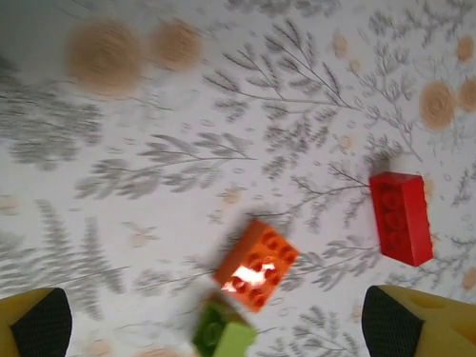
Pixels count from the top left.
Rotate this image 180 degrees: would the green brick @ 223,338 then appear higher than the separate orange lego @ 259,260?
yes
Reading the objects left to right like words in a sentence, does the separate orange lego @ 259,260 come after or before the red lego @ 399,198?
before
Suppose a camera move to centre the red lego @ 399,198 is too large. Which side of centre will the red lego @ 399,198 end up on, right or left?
left
